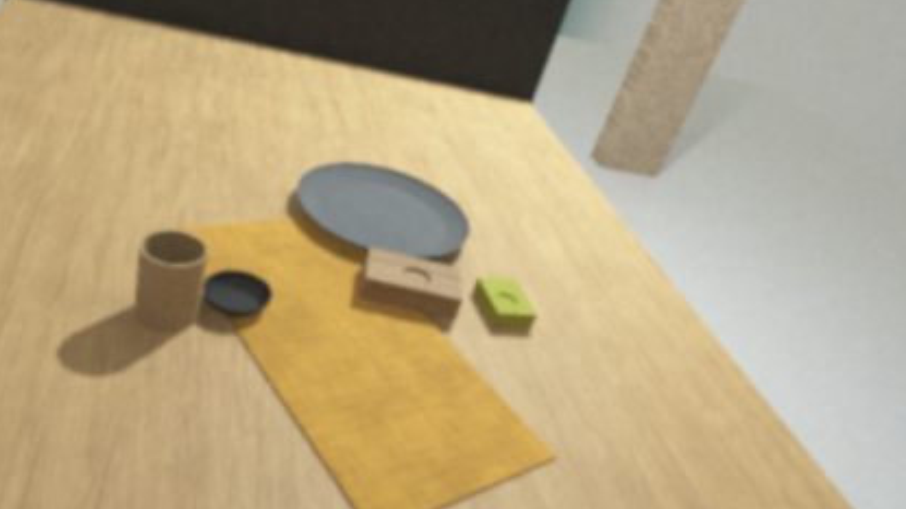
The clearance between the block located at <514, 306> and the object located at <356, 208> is 5 centimetres.
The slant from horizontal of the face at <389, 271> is 2 deg.
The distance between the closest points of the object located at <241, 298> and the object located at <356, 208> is 13 centimetres.
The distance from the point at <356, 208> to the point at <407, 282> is 19 centimetres.
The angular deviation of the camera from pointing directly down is 61 deg.
